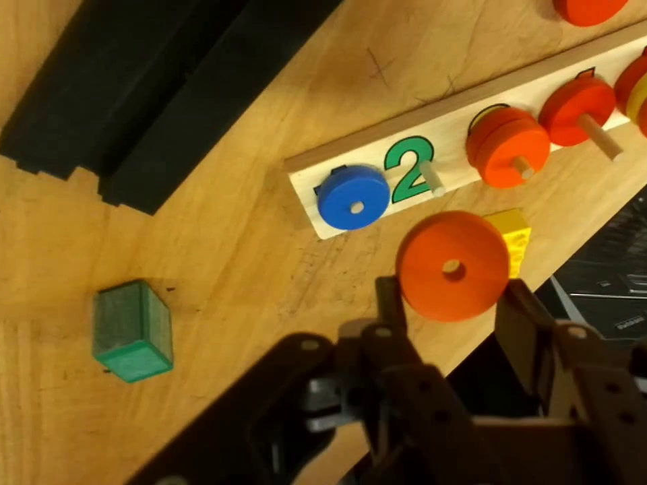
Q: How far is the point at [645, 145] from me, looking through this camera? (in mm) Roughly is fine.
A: 302
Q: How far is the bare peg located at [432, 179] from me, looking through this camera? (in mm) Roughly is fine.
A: 246
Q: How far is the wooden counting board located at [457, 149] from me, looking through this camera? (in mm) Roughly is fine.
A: 251
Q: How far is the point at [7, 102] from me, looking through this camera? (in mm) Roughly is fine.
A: 198
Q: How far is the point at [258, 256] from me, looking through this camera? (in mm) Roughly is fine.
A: 296
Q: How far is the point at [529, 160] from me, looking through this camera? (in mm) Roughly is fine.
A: 239
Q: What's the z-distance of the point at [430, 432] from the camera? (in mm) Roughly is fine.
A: 82
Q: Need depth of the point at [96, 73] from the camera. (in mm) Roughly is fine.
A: 184
